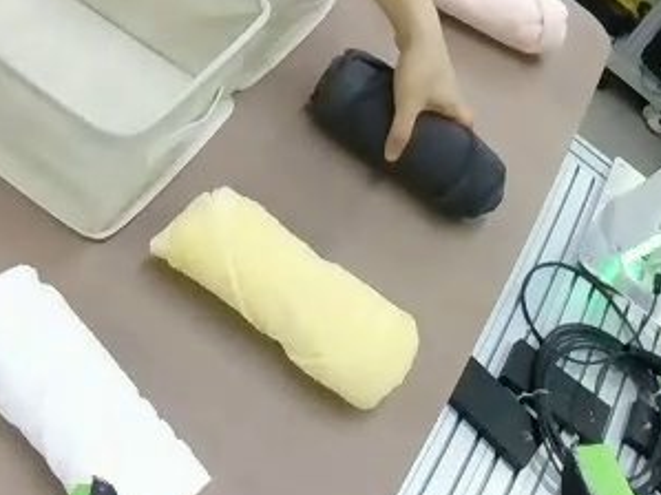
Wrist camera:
the yellow roll at pixel (352,339) overall length: 8.4 inches
the yellow roll at pixel (352,339) depth from viewpoint: 24.1 inches
the yellow roll at pixel (352,339) real width: 2.9 inches
